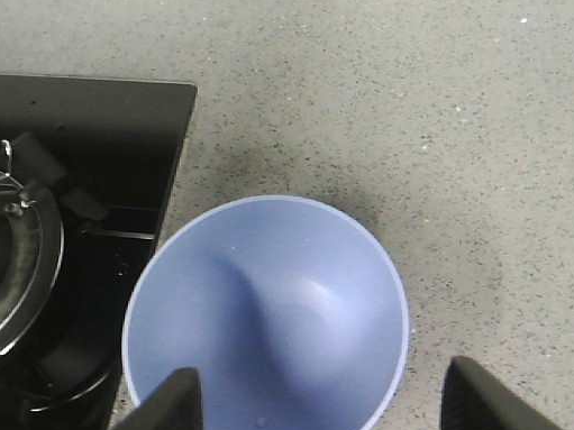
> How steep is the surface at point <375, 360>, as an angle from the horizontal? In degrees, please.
67°
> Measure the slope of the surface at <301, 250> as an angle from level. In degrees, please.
59°
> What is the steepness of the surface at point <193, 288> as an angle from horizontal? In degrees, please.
42°
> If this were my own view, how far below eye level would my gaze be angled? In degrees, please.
62°
